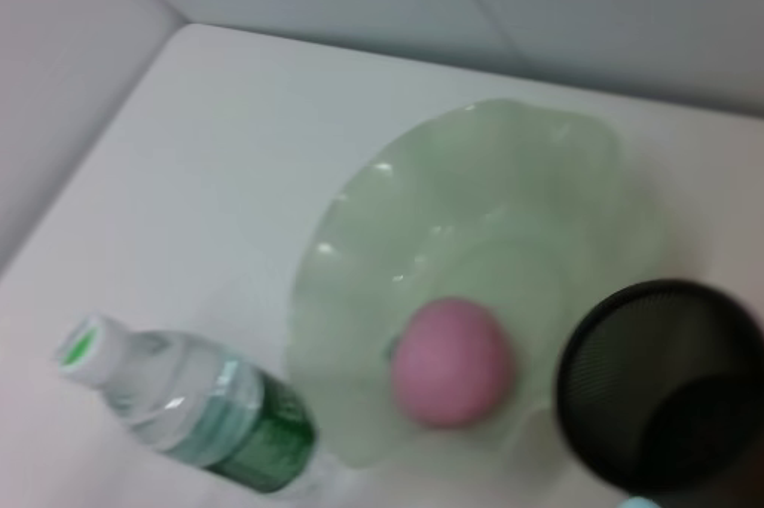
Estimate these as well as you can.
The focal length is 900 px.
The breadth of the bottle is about 6.0 centimetres.
